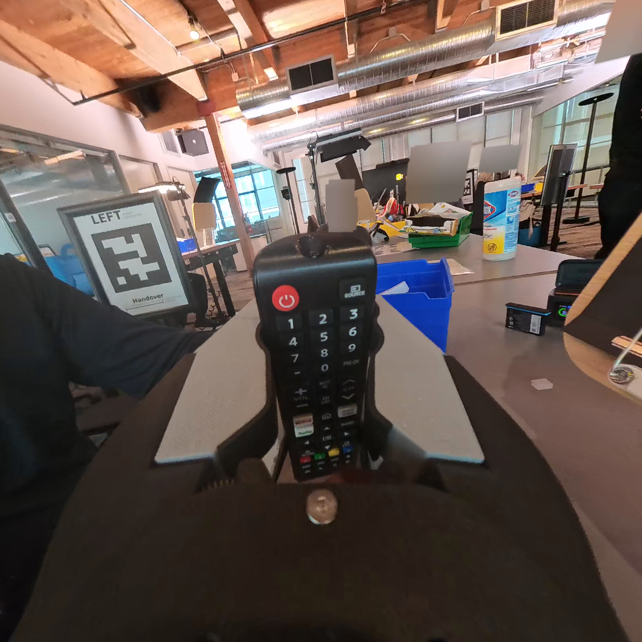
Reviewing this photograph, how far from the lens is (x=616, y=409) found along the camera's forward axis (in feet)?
0.838

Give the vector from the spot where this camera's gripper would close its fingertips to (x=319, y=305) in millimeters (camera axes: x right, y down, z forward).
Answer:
(0, 9, -53)

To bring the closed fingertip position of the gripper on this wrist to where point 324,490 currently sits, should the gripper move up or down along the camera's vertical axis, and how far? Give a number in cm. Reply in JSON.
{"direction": "down", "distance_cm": 4.7}

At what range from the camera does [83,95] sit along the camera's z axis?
11.709 feet

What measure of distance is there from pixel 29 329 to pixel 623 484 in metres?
0.588

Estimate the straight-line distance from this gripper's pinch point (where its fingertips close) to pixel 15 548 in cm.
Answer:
38.3

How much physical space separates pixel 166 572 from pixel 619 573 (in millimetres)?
249

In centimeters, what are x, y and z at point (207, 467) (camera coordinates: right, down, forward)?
(-2.5, 3.3, 6.0)

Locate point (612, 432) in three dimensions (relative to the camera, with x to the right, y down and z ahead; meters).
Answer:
(0.255, 0.097, 0.236)

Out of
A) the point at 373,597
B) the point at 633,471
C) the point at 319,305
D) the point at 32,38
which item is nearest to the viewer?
the point at 373,597

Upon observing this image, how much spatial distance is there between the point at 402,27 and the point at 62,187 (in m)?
5.176

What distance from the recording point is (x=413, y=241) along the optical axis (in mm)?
1141

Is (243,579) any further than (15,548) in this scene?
No

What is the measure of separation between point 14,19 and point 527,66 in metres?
7.361

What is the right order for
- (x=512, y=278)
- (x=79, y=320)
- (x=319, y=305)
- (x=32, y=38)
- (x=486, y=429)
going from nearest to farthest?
1. (x=486, y=429)
2. (x=319, y=305)
3. (x=79, y=320)
4. (x=512, y=278)
5. (x=32, y=38)

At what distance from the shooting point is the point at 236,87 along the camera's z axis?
433.9cm

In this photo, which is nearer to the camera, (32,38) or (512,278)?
(512,278)

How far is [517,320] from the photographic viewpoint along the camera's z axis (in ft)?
1.351

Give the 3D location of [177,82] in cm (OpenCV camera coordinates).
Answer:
(-199.2, -330.1, 372.7)

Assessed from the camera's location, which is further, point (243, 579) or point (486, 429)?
point (486, 429)

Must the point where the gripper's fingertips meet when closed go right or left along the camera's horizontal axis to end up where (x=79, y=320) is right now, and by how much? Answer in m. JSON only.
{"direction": "left", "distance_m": 0.324}

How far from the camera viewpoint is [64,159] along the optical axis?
11.545 ft

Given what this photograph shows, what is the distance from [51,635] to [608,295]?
0.317 metres

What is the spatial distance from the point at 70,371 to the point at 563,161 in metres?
2.259

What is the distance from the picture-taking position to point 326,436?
0.438 ft

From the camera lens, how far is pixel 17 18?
2726 mm

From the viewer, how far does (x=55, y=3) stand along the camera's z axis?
2.619 meters
